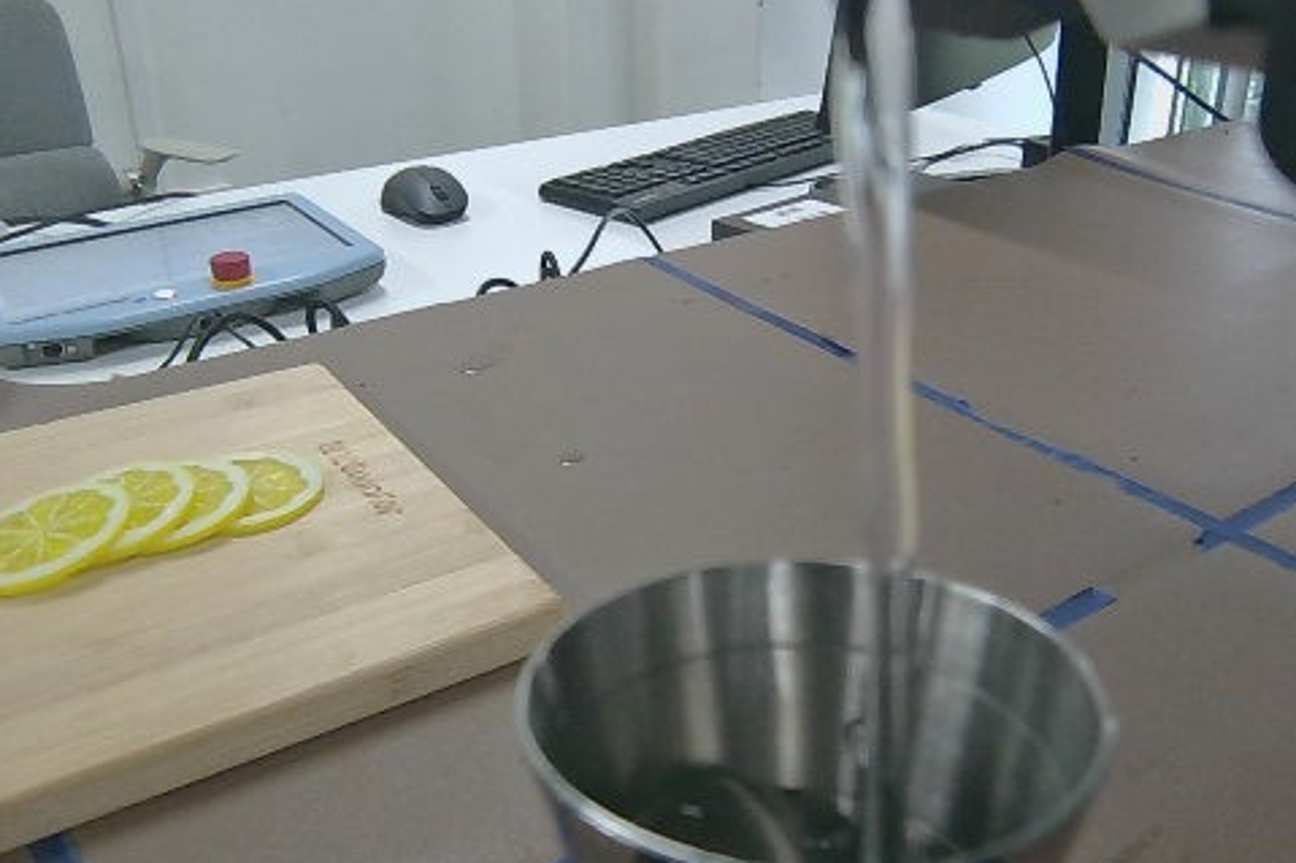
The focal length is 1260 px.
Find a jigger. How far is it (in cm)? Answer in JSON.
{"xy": [691, 712], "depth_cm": 12.7}
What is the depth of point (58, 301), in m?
0.923
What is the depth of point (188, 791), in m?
0.353
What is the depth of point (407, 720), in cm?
37.9
